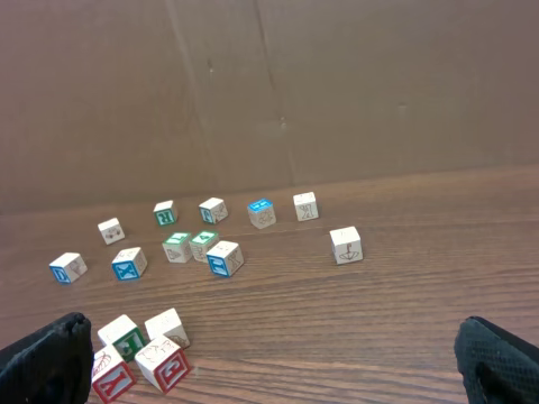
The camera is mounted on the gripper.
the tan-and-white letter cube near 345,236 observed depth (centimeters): 41.8
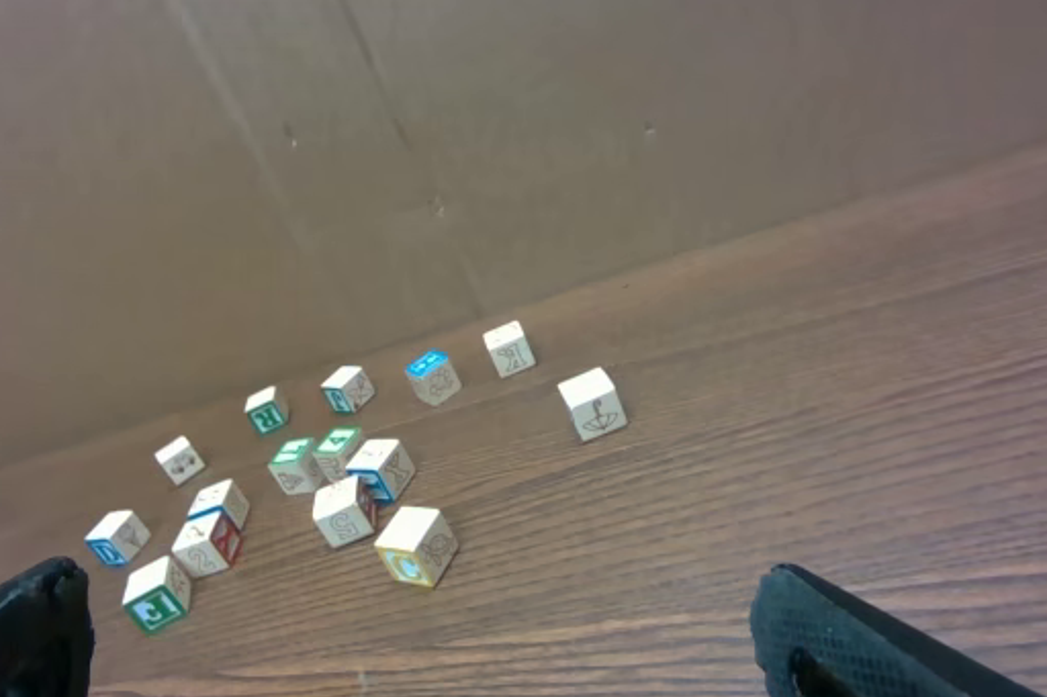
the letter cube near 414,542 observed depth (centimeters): 35.8
